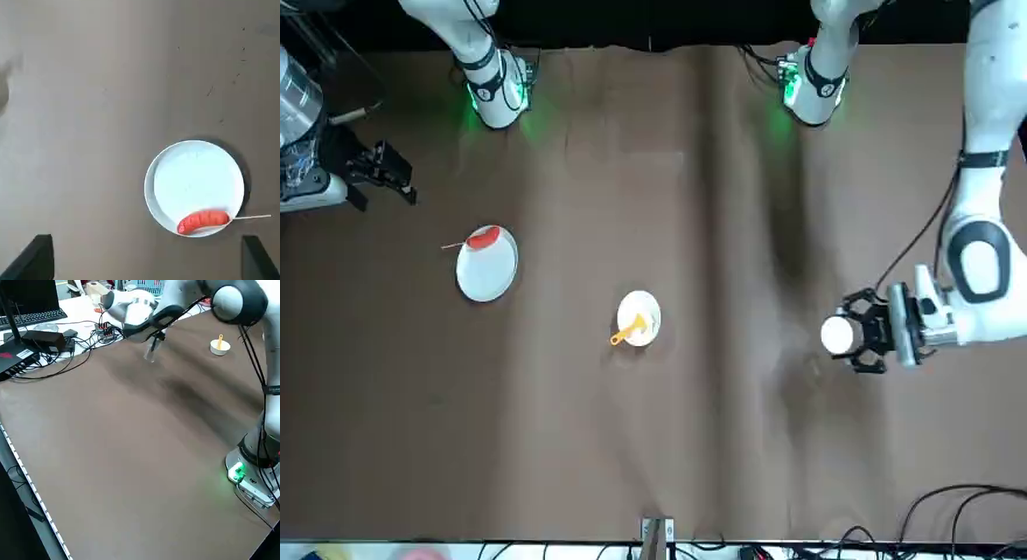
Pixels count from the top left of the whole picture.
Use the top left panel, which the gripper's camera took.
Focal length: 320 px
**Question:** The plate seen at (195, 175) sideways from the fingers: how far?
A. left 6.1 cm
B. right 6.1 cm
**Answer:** B. right 6.1 cm

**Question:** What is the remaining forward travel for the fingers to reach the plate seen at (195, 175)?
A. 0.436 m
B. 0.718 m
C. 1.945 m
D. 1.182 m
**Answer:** A. 0.436 m

